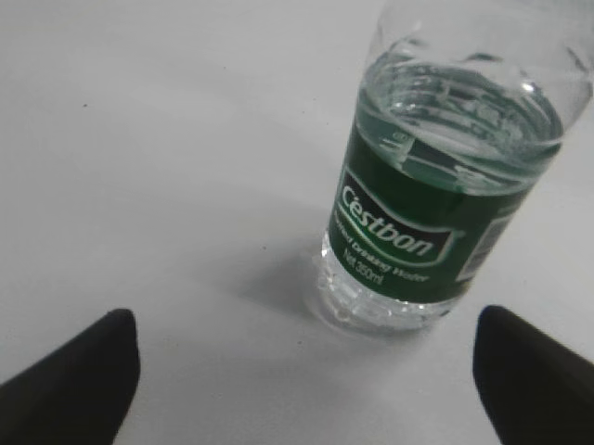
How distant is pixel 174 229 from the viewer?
20.3cm

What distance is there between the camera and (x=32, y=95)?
258mm

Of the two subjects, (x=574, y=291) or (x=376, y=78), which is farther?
(x=574, y=291)

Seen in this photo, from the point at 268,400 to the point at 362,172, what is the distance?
0.277 ft

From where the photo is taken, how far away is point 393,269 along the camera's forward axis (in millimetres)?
145

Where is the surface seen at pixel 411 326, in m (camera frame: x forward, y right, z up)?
(0.169, 0.042, -0.044)

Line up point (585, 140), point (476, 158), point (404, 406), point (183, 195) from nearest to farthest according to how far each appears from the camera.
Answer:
point (476, 158) < point (404, 406) < point (183, 195) < point (585, 140)

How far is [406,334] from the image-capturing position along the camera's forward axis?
18.1cm

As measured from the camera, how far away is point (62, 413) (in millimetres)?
76

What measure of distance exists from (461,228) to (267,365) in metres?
0.09

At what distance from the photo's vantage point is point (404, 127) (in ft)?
0.40

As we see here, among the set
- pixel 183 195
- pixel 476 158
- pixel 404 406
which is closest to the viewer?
pixel 476 158

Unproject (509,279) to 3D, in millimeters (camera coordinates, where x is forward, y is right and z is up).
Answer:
(208, 96, -33)

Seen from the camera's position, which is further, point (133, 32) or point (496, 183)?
point (133, 32)

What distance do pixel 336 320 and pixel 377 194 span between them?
2.69 inches

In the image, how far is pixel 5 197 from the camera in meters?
0.20

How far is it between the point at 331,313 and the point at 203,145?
0.391 ft

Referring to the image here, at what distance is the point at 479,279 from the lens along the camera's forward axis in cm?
20.6

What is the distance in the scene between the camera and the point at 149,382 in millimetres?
157

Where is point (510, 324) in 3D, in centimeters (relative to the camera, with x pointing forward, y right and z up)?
(9.5, 4.4, -2.4)

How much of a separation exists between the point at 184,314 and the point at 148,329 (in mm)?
14

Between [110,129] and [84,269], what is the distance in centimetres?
9.2

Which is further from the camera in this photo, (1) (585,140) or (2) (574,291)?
(1) (585,140)
